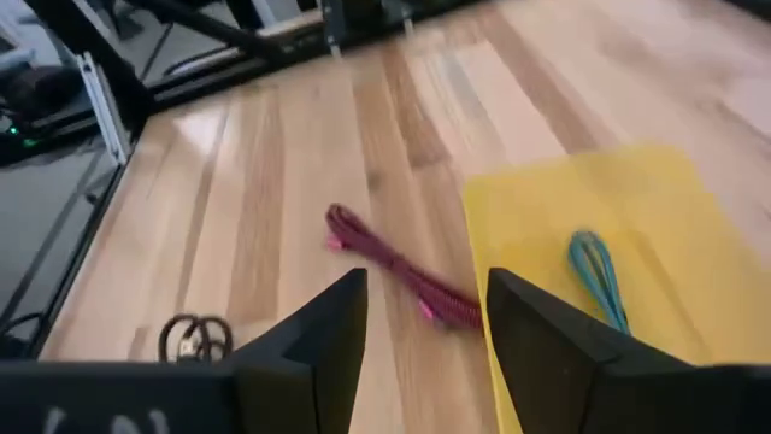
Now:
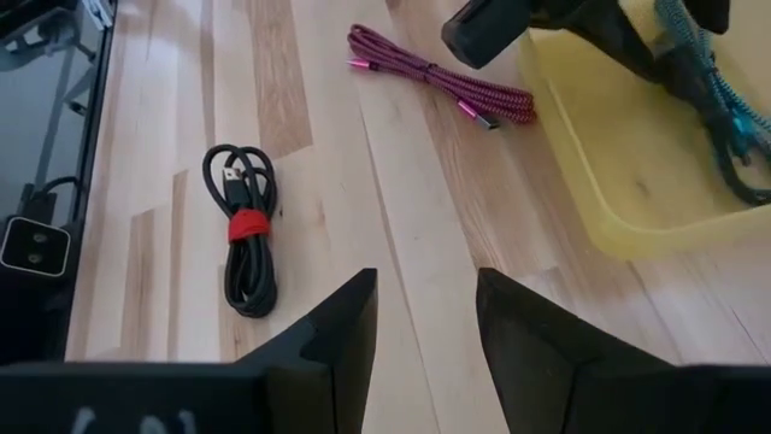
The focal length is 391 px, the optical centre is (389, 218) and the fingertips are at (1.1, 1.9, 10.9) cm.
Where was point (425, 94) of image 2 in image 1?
[390, 283]
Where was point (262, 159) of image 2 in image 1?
[222, 328]
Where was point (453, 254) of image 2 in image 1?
out of view
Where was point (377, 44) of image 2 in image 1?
[352, 225]
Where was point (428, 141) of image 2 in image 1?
[387, 338]
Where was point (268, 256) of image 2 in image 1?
out of view
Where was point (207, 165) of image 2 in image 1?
[165, 334]
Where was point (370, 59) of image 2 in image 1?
[343, 240]
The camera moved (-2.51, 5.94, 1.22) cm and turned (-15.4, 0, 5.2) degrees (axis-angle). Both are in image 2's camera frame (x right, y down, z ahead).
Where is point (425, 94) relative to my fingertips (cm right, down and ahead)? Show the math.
Match in image 1: (390, 283)
Lens distortion: small
With the camera's turn undone = (390, 283) rotated by (15.4, 0, -5.2) degrees = (391, 177)
Disparity in y = 177 − 94 = 83 px
Pixels from centre = 177 − 218 = -41 px
Depth = (focal length × move down − pixels from centre × move ahead) / disparity = (391 × 5.94 − (-41) × 1.22) / 83 = (2322.54 − (-50.02)) / 83 = 2372.56 / 83 = 28.6 cm
Right of the camera = (x − centre x) × depth / focal length = (425 − 389) × 28.6 / 391 = 2.6 cm
Down from the camera = (y − centre y) × depth / focal length = (94 − 218) × 28.6 / 391 = -9.1 cm
Offset = (right, down, depth) − fingertips = (2.6, -9.1, 28.6) − (1.1, 1.9, 10.9) = (1.5, -11.0, 17.7) cm
Between the fingers? no
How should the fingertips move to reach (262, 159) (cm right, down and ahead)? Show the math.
Match in image 1: (222, 328)
Lens distortion: small
With the camera's turn undone = (222, 328) rotated by (15.4, 0, -5.2) degrees = (235, 234)
Disparity in y = 234 − 159 = 75 px
Pixels from centre = 234 − 218 = 16 px
Depth = (focal length × move down − pixels from centre × move ahead) / disparity = (391 × 5.94 − 16 × 1.22) / 75 = (2322.54 − 19.52) / 75 = 2303.02 / 75 = 30.7 cm
Right of the camera = (x − centre x) × depth / focal length = (262 − 389) × 30.7 / 391 = -10.0 cm
Down from the camera = (y − centre y) × depth / focal length = (159 − 218) × 30.7 / 391 = -4.6 cm
Offset = (right, down, depth) − fingertips = (-10.0, -4.6, 30.7) − (1.1, 1.9, 10.9) = (-11.1, -6.5, 19.8) cm
Between the fingers? no
